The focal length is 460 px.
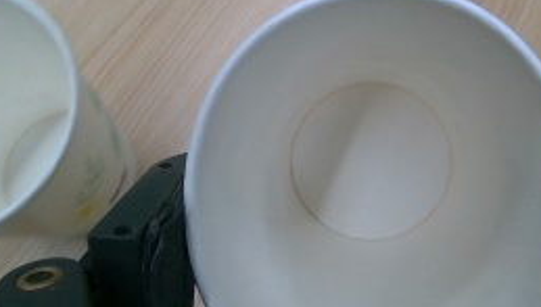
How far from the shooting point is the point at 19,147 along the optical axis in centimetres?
20.4

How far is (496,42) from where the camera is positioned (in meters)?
0.08

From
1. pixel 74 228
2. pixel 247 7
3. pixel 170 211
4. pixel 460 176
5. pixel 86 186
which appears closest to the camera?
pixel 170 211

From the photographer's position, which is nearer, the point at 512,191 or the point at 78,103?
the point at 512,191

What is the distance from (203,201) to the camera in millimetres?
86

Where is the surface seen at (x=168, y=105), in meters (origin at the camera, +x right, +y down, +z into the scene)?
(-0.045, -0.021, 0.207)

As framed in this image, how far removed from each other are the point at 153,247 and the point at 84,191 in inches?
3.22

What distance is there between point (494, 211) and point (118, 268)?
2.94 inches

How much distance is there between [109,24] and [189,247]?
0.17 metres

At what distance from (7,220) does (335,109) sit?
0.09 meters

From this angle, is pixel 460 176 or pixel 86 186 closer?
pixel 460 176

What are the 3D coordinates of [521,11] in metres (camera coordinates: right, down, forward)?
(0.122, -0.069, 0.213)

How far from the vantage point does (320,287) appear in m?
0.10

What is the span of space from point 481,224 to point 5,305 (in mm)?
88

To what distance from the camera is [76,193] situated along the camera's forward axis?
0.14 meters

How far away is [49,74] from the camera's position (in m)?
0.17

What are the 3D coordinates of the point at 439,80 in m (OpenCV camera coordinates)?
(0.037, -0.016, 0.096)

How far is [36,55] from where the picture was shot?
15.7cm

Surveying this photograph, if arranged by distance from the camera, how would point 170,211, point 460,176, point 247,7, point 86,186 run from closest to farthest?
point 170,211, point 460,176, point 86,186, point 247,7

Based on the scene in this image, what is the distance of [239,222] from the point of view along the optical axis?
9.5 cm

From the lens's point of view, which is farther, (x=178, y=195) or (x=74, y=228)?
(x=74, y=228)

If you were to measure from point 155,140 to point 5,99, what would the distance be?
5.6 centimetres

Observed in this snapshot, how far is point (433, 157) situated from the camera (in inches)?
4.57
